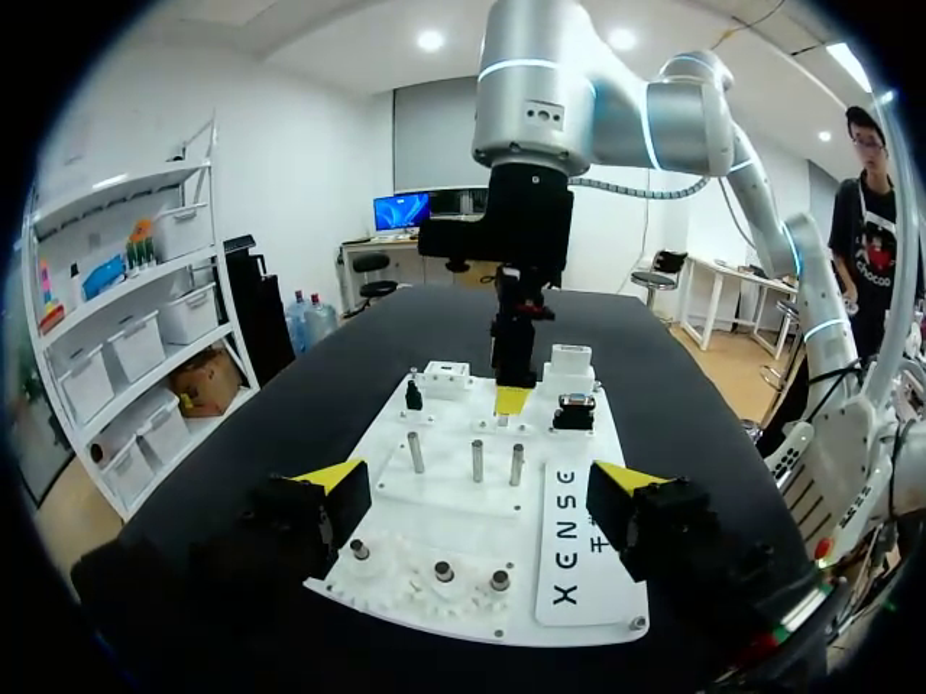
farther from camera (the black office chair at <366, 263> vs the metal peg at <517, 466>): The black office chair.
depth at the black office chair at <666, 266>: 1.989 meters.
